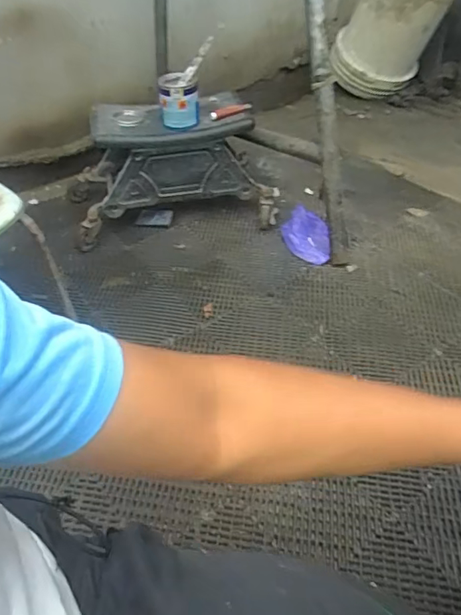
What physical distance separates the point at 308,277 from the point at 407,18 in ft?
4.511

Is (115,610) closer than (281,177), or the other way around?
(115,610)

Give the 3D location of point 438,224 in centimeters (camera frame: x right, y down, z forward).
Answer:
(64.5, -26.2, 157.4)

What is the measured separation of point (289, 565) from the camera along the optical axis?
0.531m

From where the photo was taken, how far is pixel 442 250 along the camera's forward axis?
4.836 ft

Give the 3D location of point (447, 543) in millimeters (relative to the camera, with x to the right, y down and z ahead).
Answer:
(375, 409, 888)

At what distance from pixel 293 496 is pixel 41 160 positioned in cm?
160.7

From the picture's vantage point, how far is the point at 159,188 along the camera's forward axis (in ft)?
4.647

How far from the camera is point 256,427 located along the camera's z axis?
347 millimetres

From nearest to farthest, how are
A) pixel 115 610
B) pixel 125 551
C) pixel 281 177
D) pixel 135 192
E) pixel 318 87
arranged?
pixel 115 610, pixel 125 551, pixel 318 87, pixel 135 192, pixel 281 177

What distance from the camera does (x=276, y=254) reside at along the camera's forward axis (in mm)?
1473

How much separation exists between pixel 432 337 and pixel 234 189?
0.703 meters

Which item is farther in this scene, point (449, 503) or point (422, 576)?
point (449, 503)

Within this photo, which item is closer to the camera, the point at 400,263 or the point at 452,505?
the point at 452,505

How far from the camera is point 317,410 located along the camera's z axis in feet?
1.188

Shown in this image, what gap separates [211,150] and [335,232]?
0.419 m

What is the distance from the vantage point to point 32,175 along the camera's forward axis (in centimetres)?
194.4

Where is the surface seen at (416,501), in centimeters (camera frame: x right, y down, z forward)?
(34.2, 35.8, 94.3)

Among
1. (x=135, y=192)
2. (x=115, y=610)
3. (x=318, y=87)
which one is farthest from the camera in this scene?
(x=135, y=192)

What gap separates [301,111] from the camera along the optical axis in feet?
7.291

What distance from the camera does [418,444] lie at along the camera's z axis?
377 millimetres

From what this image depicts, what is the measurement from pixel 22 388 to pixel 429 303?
4.108ft

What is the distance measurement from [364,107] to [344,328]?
1.448 meters
